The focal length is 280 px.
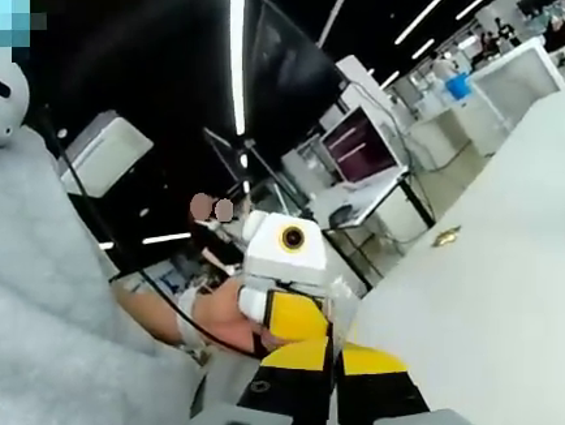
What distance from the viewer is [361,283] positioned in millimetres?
1849

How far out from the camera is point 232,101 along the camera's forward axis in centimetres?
354.1

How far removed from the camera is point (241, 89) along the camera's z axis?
3078 mm

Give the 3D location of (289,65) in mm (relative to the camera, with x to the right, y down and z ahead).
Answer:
(7, -442, 752)

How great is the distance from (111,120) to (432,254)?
2.631m

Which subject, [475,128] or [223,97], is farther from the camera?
[223,97]

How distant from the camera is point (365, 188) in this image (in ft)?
2.973

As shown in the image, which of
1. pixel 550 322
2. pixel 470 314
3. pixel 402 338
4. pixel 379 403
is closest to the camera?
pixel 379 403

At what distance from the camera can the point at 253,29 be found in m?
2.584

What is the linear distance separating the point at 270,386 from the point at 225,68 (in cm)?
339.1

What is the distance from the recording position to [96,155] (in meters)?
2.230

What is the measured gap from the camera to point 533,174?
1.333ft

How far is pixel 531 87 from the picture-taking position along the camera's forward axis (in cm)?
72.5

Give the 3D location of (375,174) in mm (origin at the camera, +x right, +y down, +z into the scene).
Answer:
(309, -130, 878)

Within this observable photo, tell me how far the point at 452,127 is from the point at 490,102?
269.3cm

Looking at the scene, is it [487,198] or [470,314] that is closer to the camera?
[470,314]

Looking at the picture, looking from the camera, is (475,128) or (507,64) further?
(475,128)

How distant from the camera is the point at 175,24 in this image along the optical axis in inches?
73.19

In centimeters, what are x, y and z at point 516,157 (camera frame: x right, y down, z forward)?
(61.2, -15.4, 52.8)

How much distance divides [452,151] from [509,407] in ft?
12.777

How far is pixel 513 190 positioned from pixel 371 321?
1.351ft

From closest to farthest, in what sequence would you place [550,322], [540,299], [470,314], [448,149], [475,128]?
[550,322] < [540,299] < [470,314] < [475,128] < [448,149]

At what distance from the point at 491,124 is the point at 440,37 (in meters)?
3.401
